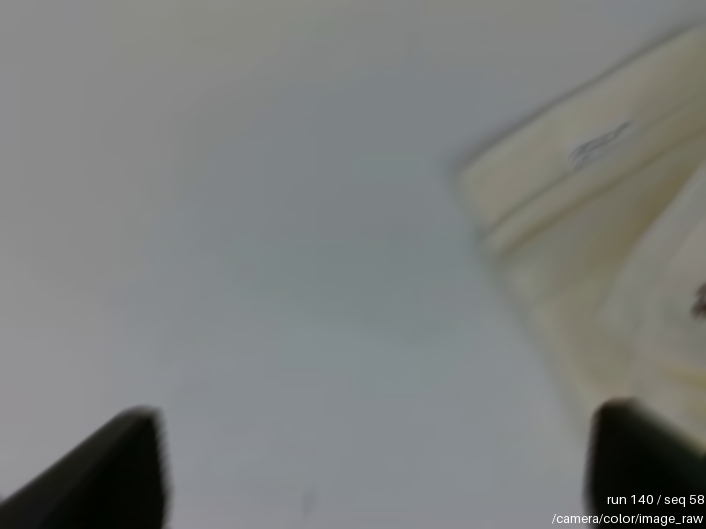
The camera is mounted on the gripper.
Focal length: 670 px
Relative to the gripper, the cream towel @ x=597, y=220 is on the right.
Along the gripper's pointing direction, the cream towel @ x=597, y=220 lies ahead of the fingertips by 14 cm.
